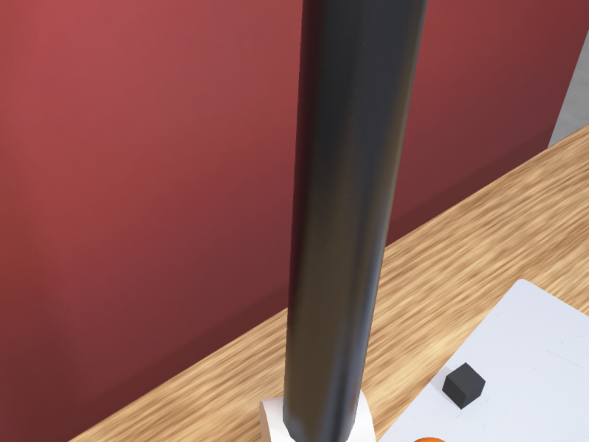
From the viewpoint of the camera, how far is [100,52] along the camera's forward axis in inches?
28.49

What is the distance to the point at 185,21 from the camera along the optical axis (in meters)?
0.765

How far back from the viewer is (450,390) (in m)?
0.874

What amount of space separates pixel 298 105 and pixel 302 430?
11.95 inches

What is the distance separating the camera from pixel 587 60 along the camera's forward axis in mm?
2404

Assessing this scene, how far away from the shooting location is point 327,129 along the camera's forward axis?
0.415m

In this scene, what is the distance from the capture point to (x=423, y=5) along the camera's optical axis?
14.93 inches

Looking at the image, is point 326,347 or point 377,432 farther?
point 377,432

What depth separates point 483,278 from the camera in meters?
1.003

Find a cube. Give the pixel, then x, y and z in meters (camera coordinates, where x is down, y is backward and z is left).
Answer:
(463, 385), at (0.175, -0.859, -0.180)

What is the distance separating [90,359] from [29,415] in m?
0.096

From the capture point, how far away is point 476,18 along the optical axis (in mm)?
1088

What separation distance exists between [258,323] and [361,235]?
75.3 centimetres

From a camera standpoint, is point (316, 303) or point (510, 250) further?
point (510, 250)

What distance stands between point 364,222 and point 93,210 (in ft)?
1.477

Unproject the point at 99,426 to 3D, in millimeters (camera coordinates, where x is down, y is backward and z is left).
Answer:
(214, -843, 204)

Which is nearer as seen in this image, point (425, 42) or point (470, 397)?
point (470, 397)

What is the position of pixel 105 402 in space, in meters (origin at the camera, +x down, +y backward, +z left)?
(0.240, -1.066, 0.250)
